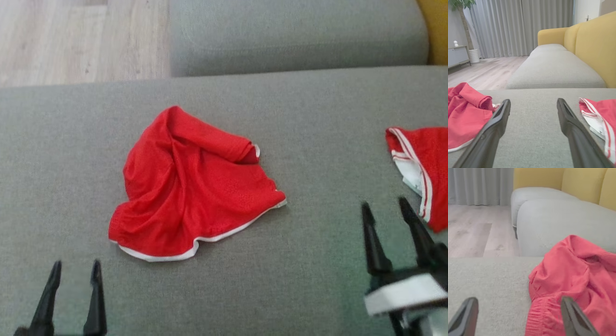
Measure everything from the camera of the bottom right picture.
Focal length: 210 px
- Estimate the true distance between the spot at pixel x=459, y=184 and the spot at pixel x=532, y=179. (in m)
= 1.38
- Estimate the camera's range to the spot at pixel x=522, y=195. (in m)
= 1.98
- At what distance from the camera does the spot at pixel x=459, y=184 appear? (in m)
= 3.55
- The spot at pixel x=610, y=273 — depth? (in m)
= 0.33
